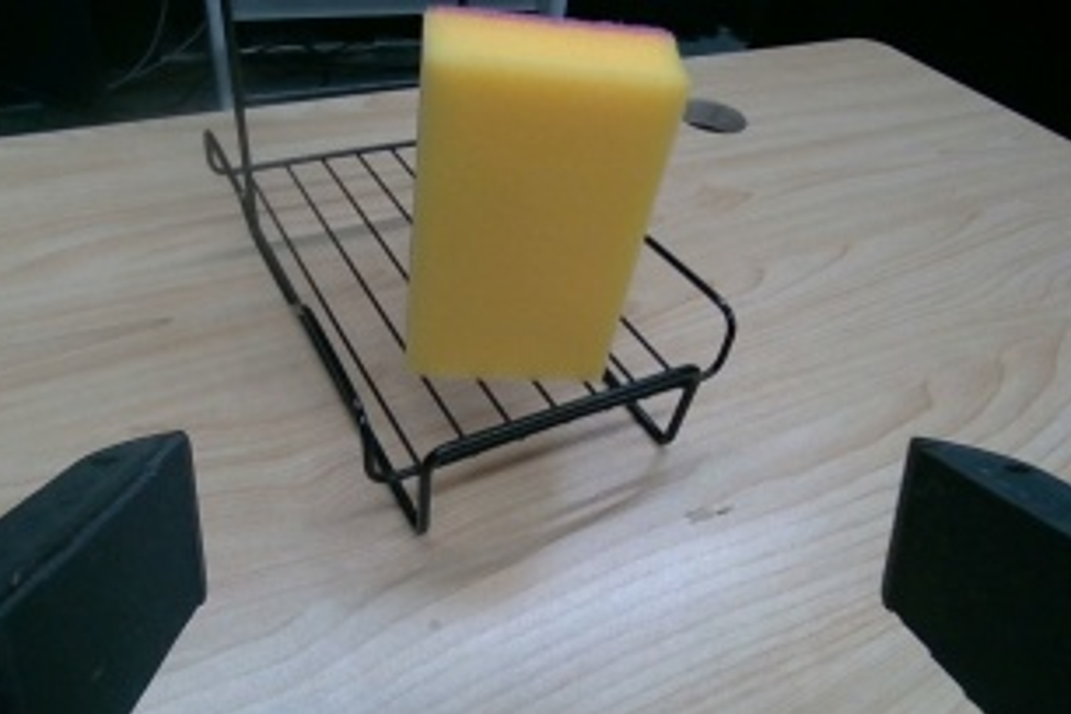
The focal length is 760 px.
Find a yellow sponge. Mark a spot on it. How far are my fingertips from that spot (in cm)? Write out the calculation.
Where the fingertips would meet: at (534, 470), depth ~ 11.4 cm
Yellow sponge: at (554, 96), depth ~ 19.4 cm
Ahead = object depth - fingertip depth = 19.4 - 11.4 = 8.0 cm
Right of the fingertips ~ 1.2 cm
Down from the fingertips ~ -9.0 cm
Distance = sqrt(ahead**2 + right**2 + down**2) = sqrt(8.0**2 + 1.2**2 + (-9.0)**2) = 12.1 cm
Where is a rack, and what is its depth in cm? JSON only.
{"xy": [327, 201], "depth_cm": 39.4}
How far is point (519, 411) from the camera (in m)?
0.30
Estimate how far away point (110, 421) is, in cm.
28.1
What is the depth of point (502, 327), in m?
0.25
